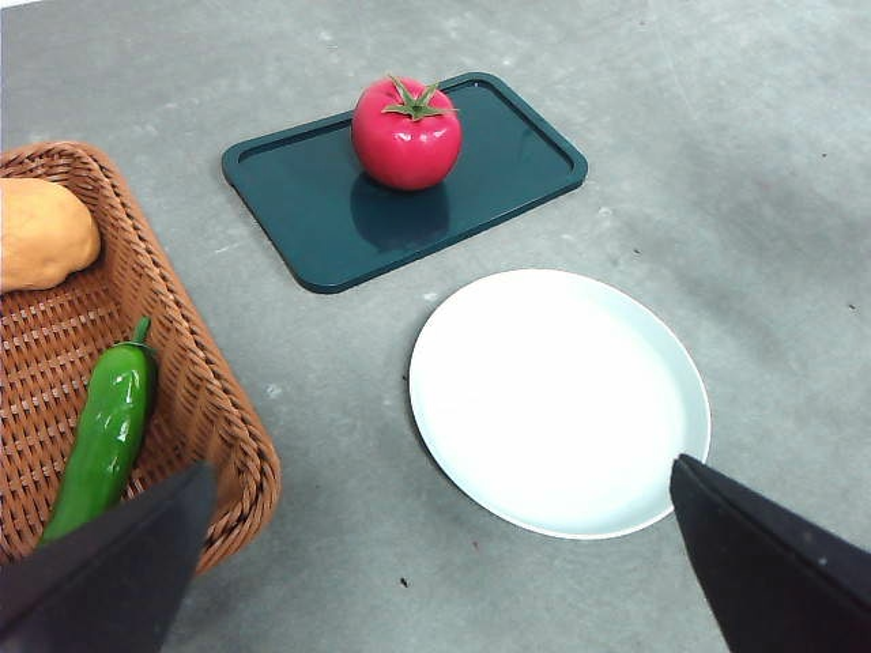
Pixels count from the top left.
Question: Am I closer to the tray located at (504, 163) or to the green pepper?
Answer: The green pepper

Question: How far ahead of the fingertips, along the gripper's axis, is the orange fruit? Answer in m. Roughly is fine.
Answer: Roughly 0.24 m

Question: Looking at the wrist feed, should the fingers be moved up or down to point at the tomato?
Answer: Up

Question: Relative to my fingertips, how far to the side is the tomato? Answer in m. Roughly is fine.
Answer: 0.03 m to the left

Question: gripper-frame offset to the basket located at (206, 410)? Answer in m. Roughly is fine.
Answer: 0.12 m to the left, 0.07 m down and 0.17 m forward

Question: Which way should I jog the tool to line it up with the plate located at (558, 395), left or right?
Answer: Right

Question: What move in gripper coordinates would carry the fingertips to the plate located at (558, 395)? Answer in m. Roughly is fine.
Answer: 0.07 m to the right, 0.11 m down and 0.25 m forward

